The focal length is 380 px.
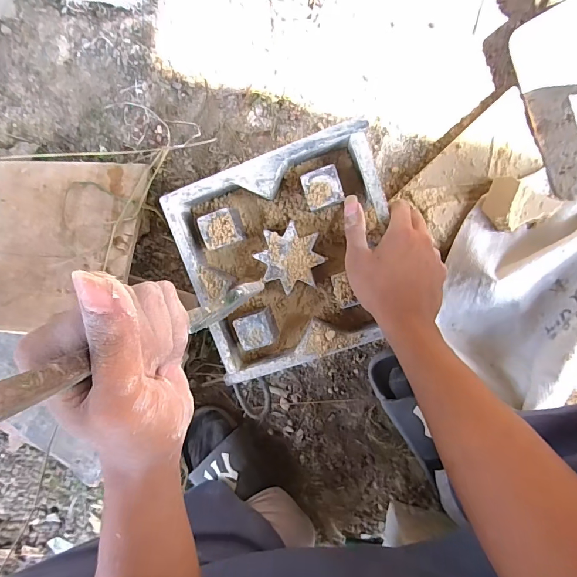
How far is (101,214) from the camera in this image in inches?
20.11

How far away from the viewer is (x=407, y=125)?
0.505 meters

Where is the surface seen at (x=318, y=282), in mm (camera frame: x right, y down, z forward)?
(35, -6, 442)

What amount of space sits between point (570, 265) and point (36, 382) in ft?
1.753

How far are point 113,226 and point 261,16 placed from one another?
339 mm

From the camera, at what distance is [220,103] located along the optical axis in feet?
1.733

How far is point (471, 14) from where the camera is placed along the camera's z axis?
0.481 meters

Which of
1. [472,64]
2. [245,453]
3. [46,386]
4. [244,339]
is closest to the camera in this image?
[46,386]

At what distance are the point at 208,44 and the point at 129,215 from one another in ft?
0.836

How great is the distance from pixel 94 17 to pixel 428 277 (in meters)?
0.567

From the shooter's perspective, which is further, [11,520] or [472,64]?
[11,520]

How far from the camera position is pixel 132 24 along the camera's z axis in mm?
526

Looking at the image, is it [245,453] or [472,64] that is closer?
[472,64]

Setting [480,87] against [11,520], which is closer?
[480,87]

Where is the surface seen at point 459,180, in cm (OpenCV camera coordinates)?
(21.4, -13.6, 48.5)

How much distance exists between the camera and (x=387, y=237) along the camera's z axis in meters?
0.379

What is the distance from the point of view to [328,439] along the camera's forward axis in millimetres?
578

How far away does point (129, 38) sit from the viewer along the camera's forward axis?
53.0 cm

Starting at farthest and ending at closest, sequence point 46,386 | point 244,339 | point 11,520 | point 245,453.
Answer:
point 11,520 → point 245,453 → point 244,339 → point 46,386

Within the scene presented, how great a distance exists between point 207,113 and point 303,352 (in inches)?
14.07

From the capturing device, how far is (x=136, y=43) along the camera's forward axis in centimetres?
53.0

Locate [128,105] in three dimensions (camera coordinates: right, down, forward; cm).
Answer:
(-22.8, -25.9, 53.8)

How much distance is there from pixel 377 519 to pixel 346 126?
0.552m
